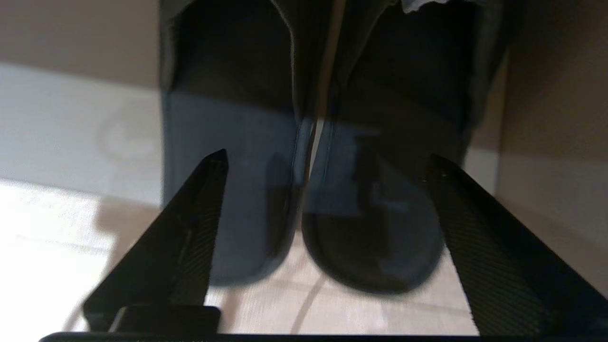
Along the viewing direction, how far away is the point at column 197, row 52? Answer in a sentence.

Relative to the camera, the point at column 197, row 52 sits at a depth of 177 millimetres.

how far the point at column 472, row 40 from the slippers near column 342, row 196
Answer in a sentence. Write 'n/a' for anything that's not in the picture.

The direct distance between the point at column 472, row 40 and the slippers near column 342, row 196 works out to 124 millimetres.

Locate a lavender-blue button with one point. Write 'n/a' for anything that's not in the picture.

n/a

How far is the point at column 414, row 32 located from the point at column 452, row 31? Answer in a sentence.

distance from the point at column 414, row 32 to the point at column 452, row 31 is roughly 24 millimetres

